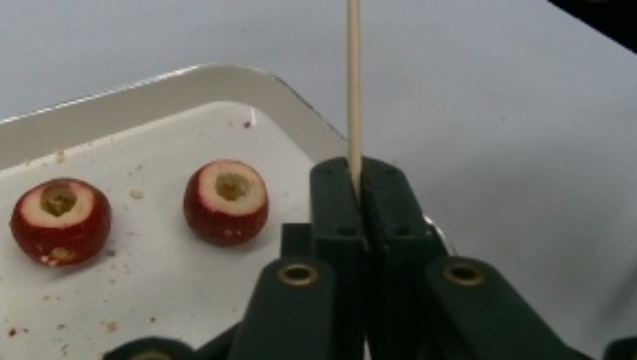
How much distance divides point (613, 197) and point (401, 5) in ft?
0.64

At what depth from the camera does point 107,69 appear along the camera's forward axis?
0.748ft

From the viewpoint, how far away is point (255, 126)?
0.730 ft

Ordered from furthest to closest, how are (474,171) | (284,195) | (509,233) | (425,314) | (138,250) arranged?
(474,171) > (509,233) > (284,195) > (138,250) > (425,314)

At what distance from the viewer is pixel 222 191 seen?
17.5cm

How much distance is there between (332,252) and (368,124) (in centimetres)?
18.1

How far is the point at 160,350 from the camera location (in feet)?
0.20

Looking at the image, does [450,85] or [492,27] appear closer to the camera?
[450,85]

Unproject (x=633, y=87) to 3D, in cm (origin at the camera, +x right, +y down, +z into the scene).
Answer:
(22.9, -6.8, 35.3)

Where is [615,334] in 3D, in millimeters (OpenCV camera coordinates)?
(121, 63, 199)

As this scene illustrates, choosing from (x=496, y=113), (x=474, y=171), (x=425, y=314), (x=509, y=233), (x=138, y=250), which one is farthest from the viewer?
(x=496, y=113)

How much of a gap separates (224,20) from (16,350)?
0.682 feet

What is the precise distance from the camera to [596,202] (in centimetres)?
25.4

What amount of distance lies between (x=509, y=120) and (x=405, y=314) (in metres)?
0.24

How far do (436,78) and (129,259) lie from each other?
213 millimetres

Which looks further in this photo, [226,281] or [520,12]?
[520,12]

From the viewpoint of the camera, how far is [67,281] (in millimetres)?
152

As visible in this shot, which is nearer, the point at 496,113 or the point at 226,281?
the point at 226,281

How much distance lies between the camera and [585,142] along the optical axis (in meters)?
0.29

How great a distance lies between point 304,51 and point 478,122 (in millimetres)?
109

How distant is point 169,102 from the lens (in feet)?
0.69

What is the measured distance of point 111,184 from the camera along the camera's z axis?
0.18 m

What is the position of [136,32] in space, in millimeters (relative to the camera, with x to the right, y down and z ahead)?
(-98, -80, 253)
